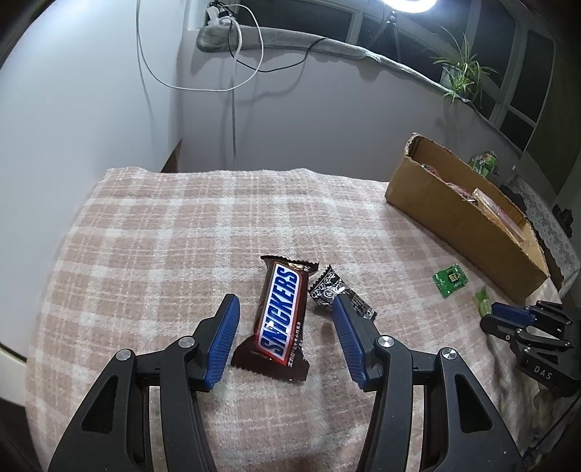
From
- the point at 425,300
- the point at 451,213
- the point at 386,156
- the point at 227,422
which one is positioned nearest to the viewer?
the point at 227,422

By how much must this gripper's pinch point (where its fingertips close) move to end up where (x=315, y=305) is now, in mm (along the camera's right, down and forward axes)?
(19, 7, 11)

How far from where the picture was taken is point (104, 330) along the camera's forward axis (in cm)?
9.7

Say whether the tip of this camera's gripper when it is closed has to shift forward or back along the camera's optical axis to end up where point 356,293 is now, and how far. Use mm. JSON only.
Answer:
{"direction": "forward", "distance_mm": 21}

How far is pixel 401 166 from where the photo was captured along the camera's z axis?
20.2 cm

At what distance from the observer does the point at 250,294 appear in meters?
0.139

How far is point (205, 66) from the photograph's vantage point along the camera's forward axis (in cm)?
39.9

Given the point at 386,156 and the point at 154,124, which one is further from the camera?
the point at 386,156

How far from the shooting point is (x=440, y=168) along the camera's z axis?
292 mm

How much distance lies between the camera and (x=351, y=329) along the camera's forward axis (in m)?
0.085

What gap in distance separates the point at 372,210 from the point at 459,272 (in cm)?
11.7

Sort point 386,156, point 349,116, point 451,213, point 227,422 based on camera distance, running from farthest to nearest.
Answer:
point 386,156, point 349,116, point 451,213, point 227,422

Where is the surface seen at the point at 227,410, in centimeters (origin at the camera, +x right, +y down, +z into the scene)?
(-3.1, 8.8, 8.8)

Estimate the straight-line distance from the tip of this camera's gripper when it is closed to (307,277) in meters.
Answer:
0.019

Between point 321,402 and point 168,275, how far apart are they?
0.124 m

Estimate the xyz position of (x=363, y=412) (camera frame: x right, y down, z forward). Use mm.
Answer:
(44, 99, 96)

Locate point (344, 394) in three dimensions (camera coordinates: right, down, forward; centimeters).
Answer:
(3.4, 8.8, 10.3)

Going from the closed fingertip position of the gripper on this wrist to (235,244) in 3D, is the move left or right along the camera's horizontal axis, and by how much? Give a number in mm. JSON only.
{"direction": "left", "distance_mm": 37}

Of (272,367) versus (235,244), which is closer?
(272,367)

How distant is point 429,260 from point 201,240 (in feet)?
0.676

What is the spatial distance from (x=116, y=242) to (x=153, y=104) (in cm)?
33.3

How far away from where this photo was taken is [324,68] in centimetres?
44.0

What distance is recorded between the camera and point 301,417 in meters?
0.092

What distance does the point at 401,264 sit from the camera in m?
0.177

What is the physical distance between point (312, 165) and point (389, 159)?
0.274 metres

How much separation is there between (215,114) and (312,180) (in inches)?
17.53

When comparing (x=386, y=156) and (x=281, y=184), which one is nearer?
(x=281, y=184)
